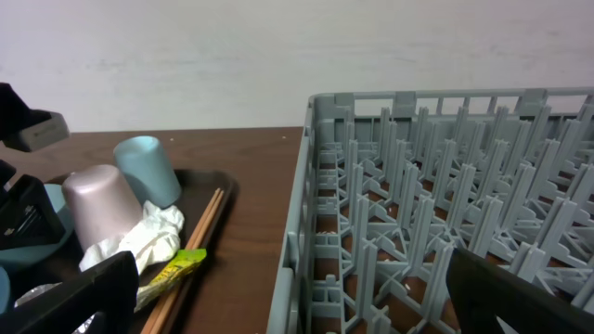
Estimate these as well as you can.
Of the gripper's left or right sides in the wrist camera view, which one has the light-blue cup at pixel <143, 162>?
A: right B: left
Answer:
B
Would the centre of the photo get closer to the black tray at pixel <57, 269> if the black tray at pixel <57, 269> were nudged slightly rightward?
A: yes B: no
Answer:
A
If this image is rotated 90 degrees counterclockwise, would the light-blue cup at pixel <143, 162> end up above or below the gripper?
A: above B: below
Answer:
B
